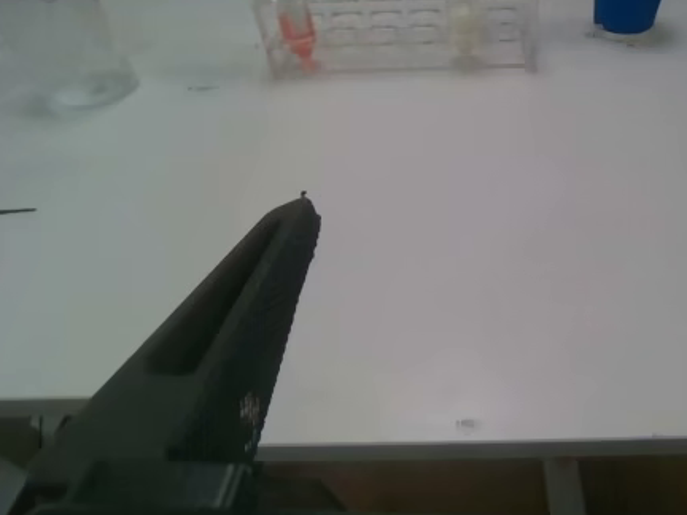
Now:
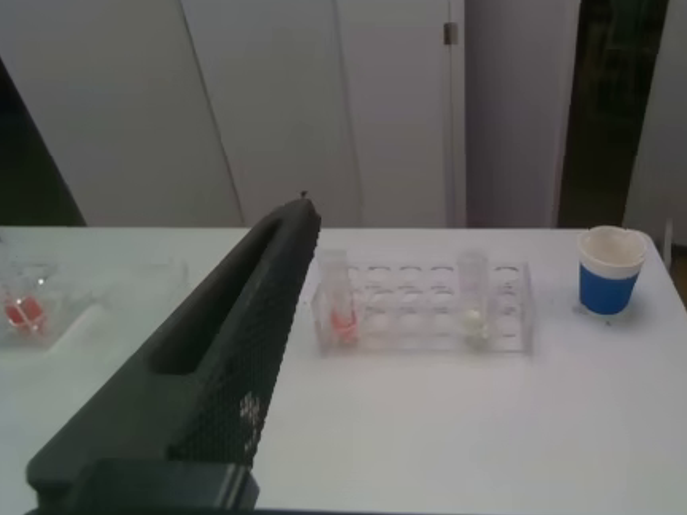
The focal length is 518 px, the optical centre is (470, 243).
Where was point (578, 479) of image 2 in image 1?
[598, 173]
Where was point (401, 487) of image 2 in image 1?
[371, 185]
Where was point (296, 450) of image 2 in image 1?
[238, 158]
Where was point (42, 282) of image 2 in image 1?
out of view
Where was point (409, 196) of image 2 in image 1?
hidden
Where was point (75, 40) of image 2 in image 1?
out of view
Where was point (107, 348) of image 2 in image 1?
[2, 81]
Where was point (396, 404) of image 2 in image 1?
[366, 115]
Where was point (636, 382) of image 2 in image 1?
[668, 89]
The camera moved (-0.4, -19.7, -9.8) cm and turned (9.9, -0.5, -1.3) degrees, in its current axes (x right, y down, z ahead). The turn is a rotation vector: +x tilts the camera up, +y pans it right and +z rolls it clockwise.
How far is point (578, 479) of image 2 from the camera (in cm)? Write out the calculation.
In image 1: (598, 173)
Lens distortion: small
With the camera's turn undone = (598, 173) rotated by (-9.9, 0.5, 1.3) degrees = (602, 266)
Parallax in y = 266 − 479 = -213 px
Pixels from centre = 266 − 243 = 23 px
Depth = (focal length × move down − pixels from centre × move ahead) ÷ parallax = (518 × (-19.7) − 23 × (-9.8)) ÷ (-213) = (-10204.6 − (-225.4)) ÷ (-213) = -9979.2 ÷ (-213) = 46.9 cm
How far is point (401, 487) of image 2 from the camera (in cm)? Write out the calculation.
In image 1: (371, 185)
Lens distortion: small
With the camera's turn undone = (371, 185) rotated by (-9.9, 0.5, 1.3) degrees = (376, 273)
Parallax in y = 273 − 487 = -214 px
Pixels from centre = 273 − 243 = 30 px
Depth = (focal length × move down − pixels from centre × move ahead) ÷ parallax = (518 × (-19.7) − 30 × (-9.8)) ÷ (-214) = (-10204.6 − (-294)) ÷ (-214) = -9910.6 ÷ (-214) = 46.3 cm
